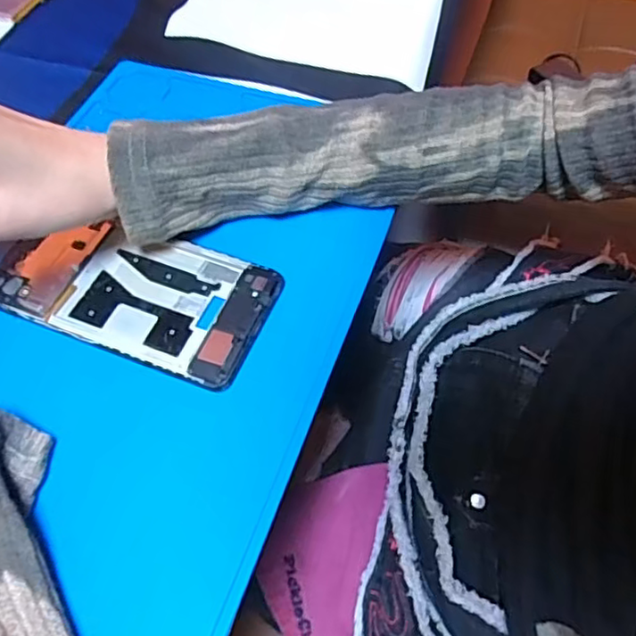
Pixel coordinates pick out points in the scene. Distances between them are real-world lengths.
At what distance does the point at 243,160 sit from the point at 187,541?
0.18 metres

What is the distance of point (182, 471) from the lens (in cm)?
33.0

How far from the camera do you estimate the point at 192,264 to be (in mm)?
348

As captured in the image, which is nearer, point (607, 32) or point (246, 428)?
point (246, 428)

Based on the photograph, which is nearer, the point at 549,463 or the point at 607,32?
the point at 549,463

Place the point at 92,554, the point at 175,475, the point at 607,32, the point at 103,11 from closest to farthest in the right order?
the point at 92,554 → the point at 175,475 → the point at 103,11 → the point at 607,32

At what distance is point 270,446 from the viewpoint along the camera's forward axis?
13.54 inches

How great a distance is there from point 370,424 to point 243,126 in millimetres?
247

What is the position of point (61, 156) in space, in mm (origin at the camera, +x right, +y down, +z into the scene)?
(-119, -78, 295)

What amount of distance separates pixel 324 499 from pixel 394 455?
0.08 m

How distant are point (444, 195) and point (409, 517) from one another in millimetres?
192

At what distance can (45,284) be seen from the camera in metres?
0.35

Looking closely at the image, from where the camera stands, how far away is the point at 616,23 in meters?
0.86

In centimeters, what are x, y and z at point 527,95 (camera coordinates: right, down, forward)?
(12.5, -13.3, 34.1)

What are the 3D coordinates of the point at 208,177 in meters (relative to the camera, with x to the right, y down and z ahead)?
(-0.055, -0.074, 0.315)

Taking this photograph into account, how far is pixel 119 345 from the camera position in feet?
1.07

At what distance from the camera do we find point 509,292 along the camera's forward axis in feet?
1.38

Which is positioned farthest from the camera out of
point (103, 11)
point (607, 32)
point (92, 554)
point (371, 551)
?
point (607, 32)

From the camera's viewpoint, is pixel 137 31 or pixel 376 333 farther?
pixel 376 333

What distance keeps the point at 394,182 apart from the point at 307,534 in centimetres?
24.5

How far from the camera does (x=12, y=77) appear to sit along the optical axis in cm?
44.5

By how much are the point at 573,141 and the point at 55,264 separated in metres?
0.29

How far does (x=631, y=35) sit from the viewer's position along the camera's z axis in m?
0.85
